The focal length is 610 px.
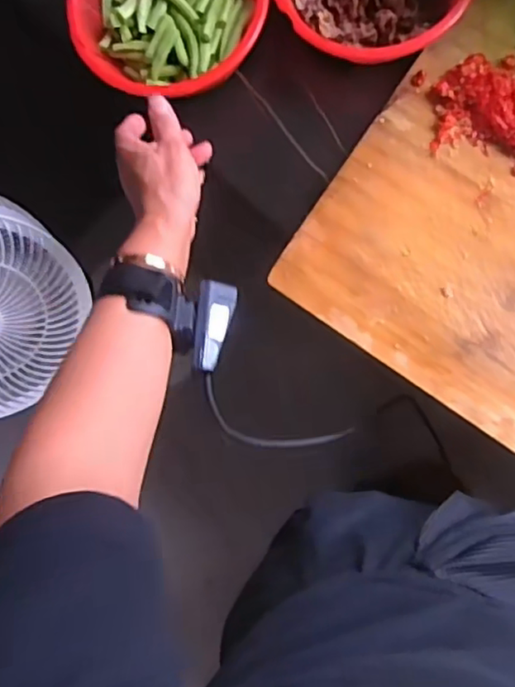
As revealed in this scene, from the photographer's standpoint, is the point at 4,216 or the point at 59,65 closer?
the point at 4,216

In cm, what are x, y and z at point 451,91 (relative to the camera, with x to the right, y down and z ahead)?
(16.9, -21.7, 51.1)

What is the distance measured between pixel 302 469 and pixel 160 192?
1.228 feet

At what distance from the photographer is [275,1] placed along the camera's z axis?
1.702ft

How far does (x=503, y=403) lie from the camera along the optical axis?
485 millimetres

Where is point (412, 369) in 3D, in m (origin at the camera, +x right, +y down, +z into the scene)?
(0.134, 0.023, 0.506)

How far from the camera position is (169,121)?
491 millimetres

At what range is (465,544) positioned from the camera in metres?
0.421

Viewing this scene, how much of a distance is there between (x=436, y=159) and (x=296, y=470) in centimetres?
37.3

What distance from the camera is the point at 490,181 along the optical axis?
0.505m

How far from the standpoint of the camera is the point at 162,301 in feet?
1.380

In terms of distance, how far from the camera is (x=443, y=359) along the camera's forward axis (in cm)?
50.1

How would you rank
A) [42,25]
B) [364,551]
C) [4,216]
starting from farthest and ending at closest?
[42,25]
[4,216]
[364,551]

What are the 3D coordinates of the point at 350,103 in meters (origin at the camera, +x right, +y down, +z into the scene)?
(0.088, -0.220, 0.552)

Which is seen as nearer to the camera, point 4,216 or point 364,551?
point 364,551

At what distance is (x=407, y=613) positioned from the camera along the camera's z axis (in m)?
0.337

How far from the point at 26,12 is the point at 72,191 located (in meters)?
0.202

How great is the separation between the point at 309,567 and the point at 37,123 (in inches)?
24.28

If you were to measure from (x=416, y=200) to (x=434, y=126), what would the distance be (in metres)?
0.067

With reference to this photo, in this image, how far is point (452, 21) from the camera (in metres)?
0.500

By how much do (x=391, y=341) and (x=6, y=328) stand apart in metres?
0.426

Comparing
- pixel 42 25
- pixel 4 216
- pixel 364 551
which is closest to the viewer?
pixel 364 551

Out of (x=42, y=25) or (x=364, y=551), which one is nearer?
(x=364, y=551)
